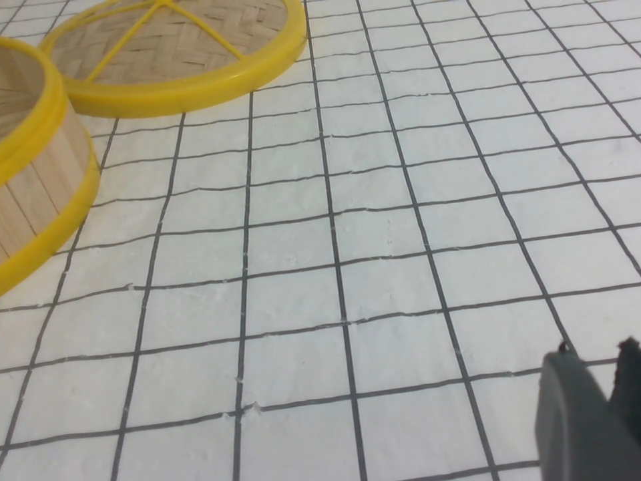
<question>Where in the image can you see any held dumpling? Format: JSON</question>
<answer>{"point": null}</answer>
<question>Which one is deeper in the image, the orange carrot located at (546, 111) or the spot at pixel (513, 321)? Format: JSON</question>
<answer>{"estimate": null}</answer>
<question>For the spot at pixel (331, 437) and the steamer located at (0, 201), which is farther from the camera? Format: JSON</question>
<answer>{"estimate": "steamer located at (0, 201)"}</answer>
<question>Which is nearer in depth, the spot at pixel (233, 321) or the spot at pixel (285, 212)? Format: JSON</question>
<answer>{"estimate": "spot at pixel (233, 321)"}</answer>
